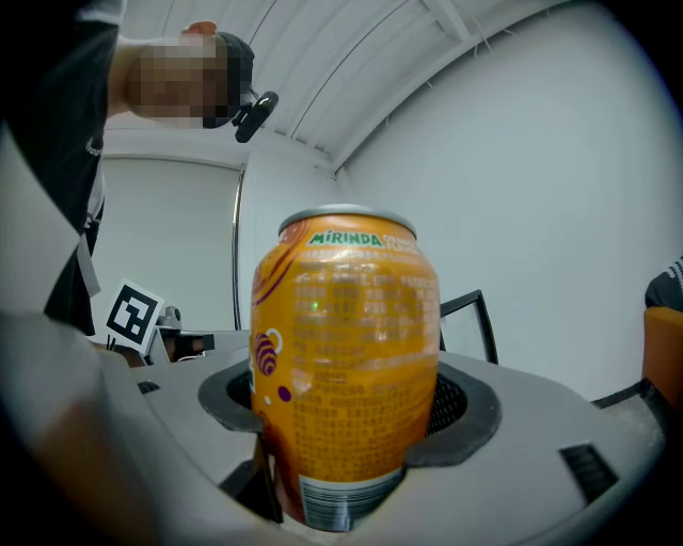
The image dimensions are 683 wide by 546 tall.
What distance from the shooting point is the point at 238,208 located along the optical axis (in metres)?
1.22

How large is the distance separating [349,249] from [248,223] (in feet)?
3.94

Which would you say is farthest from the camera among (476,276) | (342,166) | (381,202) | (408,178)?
(342,166)

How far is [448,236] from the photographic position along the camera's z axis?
3.355 feet

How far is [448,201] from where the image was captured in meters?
1.00

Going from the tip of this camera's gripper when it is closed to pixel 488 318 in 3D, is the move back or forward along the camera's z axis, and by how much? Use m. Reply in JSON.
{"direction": "forward", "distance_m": 0.442}

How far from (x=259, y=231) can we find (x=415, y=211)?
3.969 feet

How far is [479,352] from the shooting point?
511mm

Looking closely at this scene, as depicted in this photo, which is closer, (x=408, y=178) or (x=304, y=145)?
(x=408, y=178)

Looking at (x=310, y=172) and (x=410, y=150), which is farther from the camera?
(x=310, y=172)

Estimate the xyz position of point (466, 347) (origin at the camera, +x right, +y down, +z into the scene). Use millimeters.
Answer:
(495, 309, 506)

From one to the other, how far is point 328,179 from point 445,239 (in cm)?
148.5

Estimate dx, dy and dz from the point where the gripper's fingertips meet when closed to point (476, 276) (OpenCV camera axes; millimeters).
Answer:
(901, -3, 780)

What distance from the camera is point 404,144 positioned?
1214 mm

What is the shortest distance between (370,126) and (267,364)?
2017mm

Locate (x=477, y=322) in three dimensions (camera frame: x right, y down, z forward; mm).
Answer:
(583, 230, 553)

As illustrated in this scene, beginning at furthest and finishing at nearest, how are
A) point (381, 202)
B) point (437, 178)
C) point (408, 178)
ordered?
point (381, 202), point (408, 178), point (437, 178)

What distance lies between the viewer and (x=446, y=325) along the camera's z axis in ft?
1.59

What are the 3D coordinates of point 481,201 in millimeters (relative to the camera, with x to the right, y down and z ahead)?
(933, -455, 825)

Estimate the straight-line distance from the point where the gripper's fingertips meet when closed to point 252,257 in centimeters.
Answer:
103.0

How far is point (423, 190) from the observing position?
1.14m

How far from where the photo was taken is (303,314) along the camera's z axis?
5.4 cm

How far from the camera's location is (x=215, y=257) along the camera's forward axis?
3.293ft

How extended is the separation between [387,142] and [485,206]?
1122 millimetres

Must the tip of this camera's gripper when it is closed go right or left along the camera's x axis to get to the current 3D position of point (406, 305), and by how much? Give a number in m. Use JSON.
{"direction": "right", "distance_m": 0.031}

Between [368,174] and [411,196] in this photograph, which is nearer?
[411,196]

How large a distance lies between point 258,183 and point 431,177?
1.41 m
